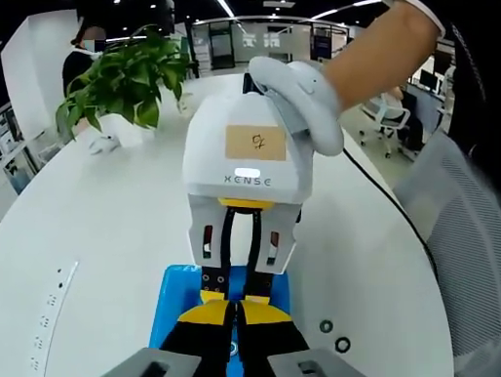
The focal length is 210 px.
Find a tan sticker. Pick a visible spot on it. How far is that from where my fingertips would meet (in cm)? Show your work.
Where the fingertips would meet: at (239, 304), depth ≈ 11.6 cm
Tan sticker: at (247, 143), depth ≈ 8.6 cm
Forward = object depth - fingertip depth = 8.6 - 11.6 = -3.0 cm
Right of the fingertips ≈ 0.2 cm
Down from the fingertips ≈ -8.7 cm
Distance = sqrt(forward^2 + right^2 + down^2) = sqrt((-3.0)^2 + 0.2^2 + (-8.7)^2) = 9.2 cm
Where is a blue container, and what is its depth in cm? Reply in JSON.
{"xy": [172, 295], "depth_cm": 19.2}
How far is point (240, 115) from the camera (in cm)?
8.8
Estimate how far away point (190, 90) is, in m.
1.040
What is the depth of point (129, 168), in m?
0.456
